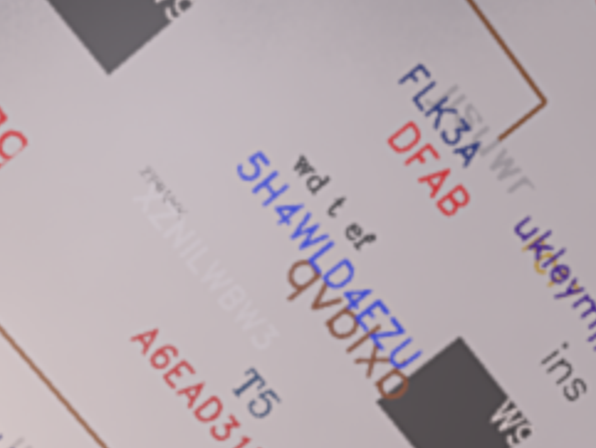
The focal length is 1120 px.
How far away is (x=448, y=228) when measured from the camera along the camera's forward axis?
1.042ft

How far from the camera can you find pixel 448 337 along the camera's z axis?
12.68 inches

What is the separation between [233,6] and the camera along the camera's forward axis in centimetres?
30.1

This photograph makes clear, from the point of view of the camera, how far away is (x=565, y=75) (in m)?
0.317

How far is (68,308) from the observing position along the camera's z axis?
30.5 centimetres
